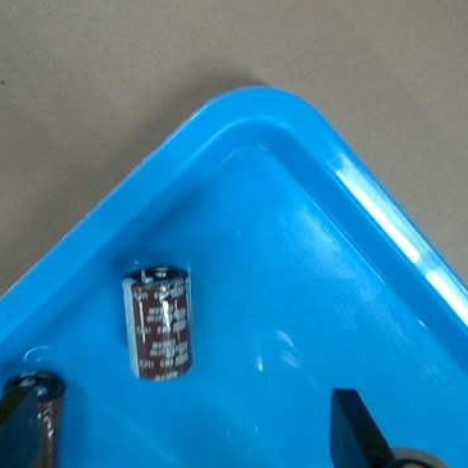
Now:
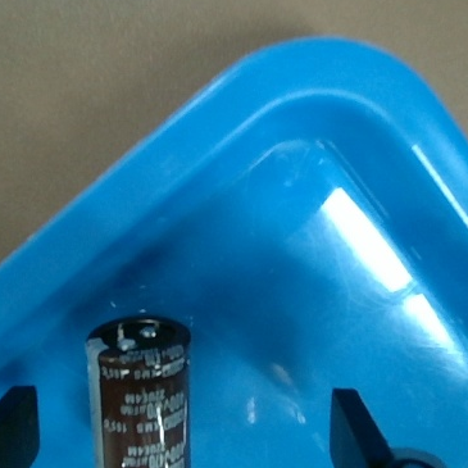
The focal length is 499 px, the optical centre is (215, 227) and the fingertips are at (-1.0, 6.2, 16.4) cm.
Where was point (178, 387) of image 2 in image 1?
[181, 304]
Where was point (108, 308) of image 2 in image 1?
[134, 263]
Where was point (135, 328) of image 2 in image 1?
[152, 272]
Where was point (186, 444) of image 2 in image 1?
[189, 343]
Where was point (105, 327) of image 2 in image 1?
[134, 272]
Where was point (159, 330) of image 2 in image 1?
[168, 272]
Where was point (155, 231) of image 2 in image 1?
[162, 208]
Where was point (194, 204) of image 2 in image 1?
[186, 189]
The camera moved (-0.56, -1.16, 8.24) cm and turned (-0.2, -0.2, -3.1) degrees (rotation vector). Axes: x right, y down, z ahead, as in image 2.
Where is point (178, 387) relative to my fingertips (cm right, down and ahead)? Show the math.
In image 1: (181, 304)
Lens distortion: small
Corrected for the turn = (181, 304) rotated by (0.2, 0.2, 3.1) degrees = (179, 300)
Disparity in y = 300 - 387 = -87 px
Pixels from centre = 300 - 227 = 73 px
Depth = (focal length * move down - pixels from centre * move ahead) / disparity = (499 * (-1.16) - 73 * 8.24) / (-87) = (-578.84 - 601.52) / (-87) = -1180.36 / (-87) = 13.6 cm
Right of the camera = (x - centre x) * depth / focal length = (178 - 215) * 13.6 / 499 = -1.0 cm
Down from the camera = (y - centre y) * depth / focal length = (387 - 227) * 13.6 / 499 = 4.4 cm
Offset = (right, down, depth) - fingertips = (-1.0, 4.4, 13.6) - (-1.0, 6.2, 16.4) = (0.0, -1.8, -2.8) cm
Between the fingers? no
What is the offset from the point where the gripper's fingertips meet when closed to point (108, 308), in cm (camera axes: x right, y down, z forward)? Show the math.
In image 1: (134, 263)
Lens distortion: small
Corrected for the turn = (134, 263) rotated by (0.2, 0.2, 3.1) degrees = (134, 257)
Disparity in y = 257 - 308 = -51 px
Pixels from centre = 257 - 227 = 30 px
Depth = (focal length * move down - pixels from centre * move ahead) / disparity = (499 * (-1.16) - 30 * 8.24) / (-51) = (-578.84 - 247.2) / (-51) = -826.04 / (-51) = 16.2 cm
Right of the camera = (x - centre x) * depth / focal length = (108 - 215) * 16.2 / 499 = -3.5 cm
Down from the camera = (y - centre y) * depth / focal length = (308 - 227) * 16.2 / 499 = 2.6 cm
Offset = (right, down, depth) - fingertips = (-3.5, 2.6, 16.2) - (-1.0, 6.2, 16.4) = (-2.5, -3.6, -0.2) cm
Between the fingers? no
